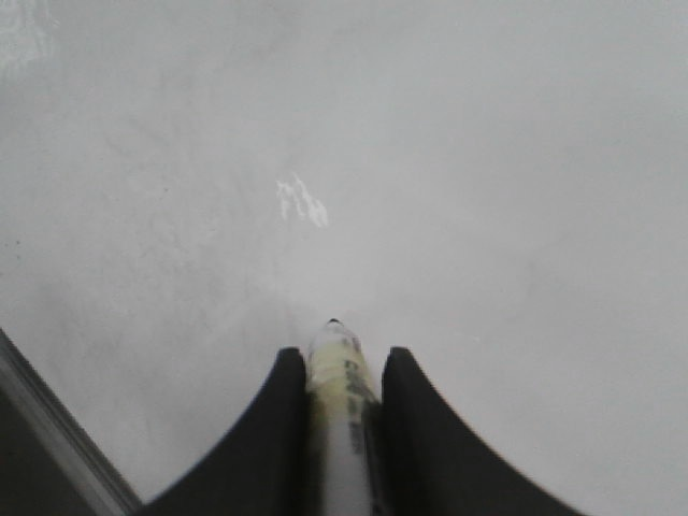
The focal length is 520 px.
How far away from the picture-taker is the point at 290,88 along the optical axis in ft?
0.700

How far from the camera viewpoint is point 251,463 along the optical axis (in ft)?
0.238

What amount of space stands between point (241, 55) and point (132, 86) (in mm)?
63

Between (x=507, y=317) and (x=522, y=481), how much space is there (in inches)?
4.10

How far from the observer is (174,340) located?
0.743ft

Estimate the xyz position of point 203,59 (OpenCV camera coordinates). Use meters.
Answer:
(-0.064, -0.083, 0.235)

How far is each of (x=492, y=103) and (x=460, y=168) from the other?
2.4 centimetres

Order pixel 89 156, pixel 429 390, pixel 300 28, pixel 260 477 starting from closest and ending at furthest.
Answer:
pixel 260 477 → pixel 429 390 → pixel 300 28 → pixel 89 156

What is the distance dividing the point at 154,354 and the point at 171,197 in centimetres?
6.9

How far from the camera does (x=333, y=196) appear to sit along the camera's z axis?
0.200 metres

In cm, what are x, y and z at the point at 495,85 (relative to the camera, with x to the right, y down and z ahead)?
(4.9, -5.4, 17.8)

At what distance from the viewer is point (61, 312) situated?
0.257 metres

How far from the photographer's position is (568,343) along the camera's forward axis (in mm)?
162

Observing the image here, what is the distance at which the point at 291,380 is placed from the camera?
0.098 m

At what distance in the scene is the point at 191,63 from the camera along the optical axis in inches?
9.35

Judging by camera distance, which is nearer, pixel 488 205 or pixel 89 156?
pixel 488 205

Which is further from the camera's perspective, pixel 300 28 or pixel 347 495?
pixel 300 28

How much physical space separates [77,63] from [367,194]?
0.179 meters

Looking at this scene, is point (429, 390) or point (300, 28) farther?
point (300, 28)

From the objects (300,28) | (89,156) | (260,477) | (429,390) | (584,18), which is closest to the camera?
(260,477)

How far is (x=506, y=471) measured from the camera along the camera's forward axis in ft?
0.238

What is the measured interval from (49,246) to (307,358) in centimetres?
15.5

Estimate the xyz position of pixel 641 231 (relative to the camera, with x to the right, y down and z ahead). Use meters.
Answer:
(0.086, -0.004, 0.156)
